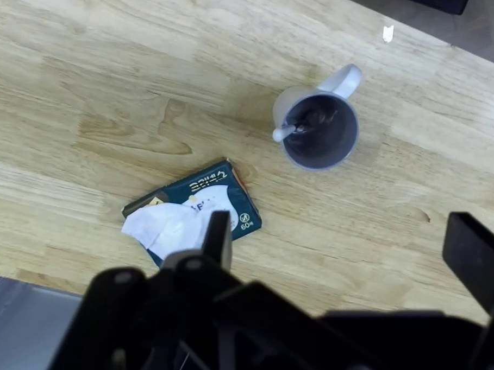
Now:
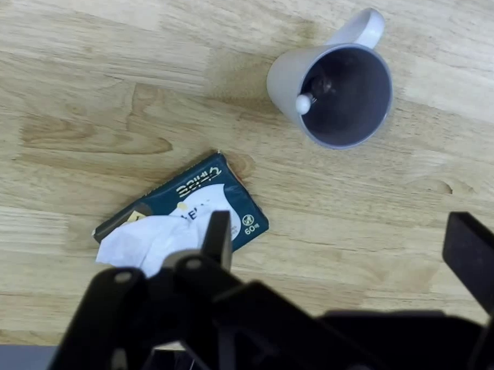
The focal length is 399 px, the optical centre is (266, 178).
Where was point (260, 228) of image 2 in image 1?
[253, 226]
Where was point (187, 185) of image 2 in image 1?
[198, 183]
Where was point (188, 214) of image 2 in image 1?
[196, 205]
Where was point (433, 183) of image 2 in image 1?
[412, 210]
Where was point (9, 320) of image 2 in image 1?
[50, 268]
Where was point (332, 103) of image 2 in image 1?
[323, 132]
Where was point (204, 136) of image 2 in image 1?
[218, 146]
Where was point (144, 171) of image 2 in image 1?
[166, 167]
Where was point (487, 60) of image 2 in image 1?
[470, 111]
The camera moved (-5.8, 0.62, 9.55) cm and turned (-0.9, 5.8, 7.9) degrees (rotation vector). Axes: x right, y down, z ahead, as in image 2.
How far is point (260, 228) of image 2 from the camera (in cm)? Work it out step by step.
In image 1: (253, 226)
Lens distortion: small
With the camera's turn undone = (253, 226) rotated by (0.9, -5.8, -7.9) degrees = (219, 224)
Shift in x = 219 − 260 = -41 px
Pixels from centre = 219 − 266 = -47 px
Depth = (focal length × move right − pixels from centre × move ahead) / shift = (399 × (-5.8) − (-47) × 9.55) / (-41) = (-2314.2 − (-448.85)) / (-41) = -1865.35 / (-41) = 45.5 cm
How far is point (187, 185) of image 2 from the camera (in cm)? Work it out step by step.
In image 1: (198, 183)
Lens distortion: small
With the camera's turn undone = (198, 183) rotated by (0.9, -5.8, -7.9) degrees = (157, 189)
Shift in x = 157 − 187 = -30 px
Pixels from centre = 157 − 266 = -109 px
Depth = (focal length × move right − pixels from centre × move ahead) / shift = (399 × (-5.8) − (-109) × 9.55) / (-30) = (-2314.2 − (-1040.95)) / (-30) = -1273.25 / (-30) = 42.4 cm
